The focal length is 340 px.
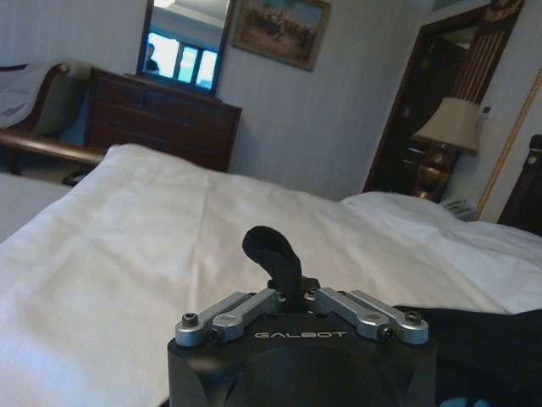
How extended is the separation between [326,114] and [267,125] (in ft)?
2.022

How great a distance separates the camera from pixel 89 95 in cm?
249.7

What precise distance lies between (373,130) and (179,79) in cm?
200.2

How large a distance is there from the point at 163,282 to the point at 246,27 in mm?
3045

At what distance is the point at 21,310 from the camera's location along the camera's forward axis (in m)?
0.358

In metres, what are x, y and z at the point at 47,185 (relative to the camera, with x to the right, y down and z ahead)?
(-0.795, -0.079, 1.174)

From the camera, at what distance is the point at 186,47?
9.590ft

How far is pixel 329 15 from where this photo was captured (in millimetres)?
3097

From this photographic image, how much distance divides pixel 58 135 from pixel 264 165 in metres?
1.808

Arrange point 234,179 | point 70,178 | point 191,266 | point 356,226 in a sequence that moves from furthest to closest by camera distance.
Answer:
point 70,178, point 234,179, point 356,226, point 191,266

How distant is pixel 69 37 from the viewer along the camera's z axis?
2761 mm

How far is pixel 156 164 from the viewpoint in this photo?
3.703ft

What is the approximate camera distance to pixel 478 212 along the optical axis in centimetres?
220.4

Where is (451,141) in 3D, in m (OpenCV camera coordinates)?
(1.160, -0.430, 2.158)

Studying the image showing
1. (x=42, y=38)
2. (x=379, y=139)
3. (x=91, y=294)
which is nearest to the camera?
(x=91, y=294)

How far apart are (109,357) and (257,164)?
3127 mm

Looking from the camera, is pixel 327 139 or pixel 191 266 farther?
pixel 327 139

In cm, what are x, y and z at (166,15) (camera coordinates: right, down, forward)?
(-90.0, -162.3, 281.2)

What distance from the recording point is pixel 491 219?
6.870 ft

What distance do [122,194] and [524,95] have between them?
2.394m

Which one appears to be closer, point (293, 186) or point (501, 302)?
point (501, 302)

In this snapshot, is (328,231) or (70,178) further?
(70,178)

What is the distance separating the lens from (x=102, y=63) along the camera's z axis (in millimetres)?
2860
